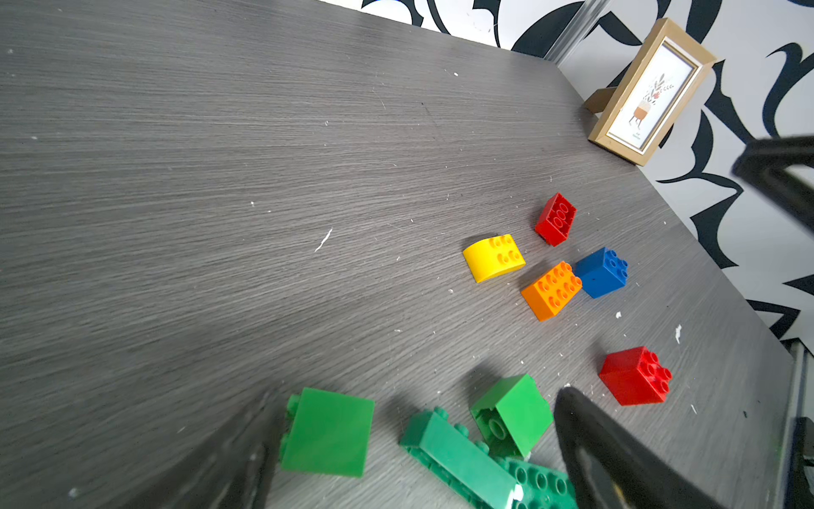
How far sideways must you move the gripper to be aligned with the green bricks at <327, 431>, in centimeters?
Left by 4.2cm
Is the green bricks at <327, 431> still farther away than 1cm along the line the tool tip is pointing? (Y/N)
Y
